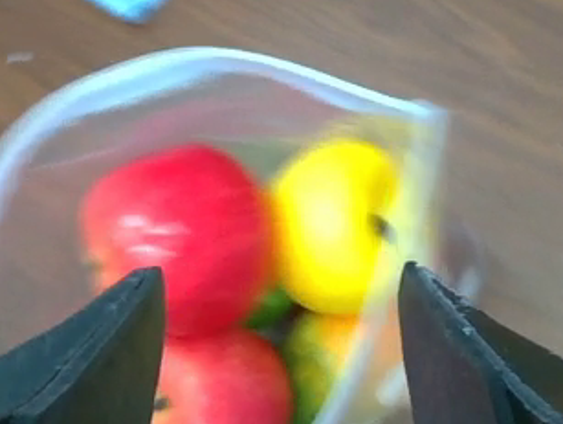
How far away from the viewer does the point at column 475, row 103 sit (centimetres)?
Depth: 44.9 centimetres.
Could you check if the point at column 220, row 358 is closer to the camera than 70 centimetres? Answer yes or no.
yes
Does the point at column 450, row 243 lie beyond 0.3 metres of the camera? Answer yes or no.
yes
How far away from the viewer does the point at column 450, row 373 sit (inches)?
Roughly 4.1 inches from the viewpoint.
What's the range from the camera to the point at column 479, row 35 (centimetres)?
Close to 45.7 centimetres.
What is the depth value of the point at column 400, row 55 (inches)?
Its depth is about 18.7 inches.
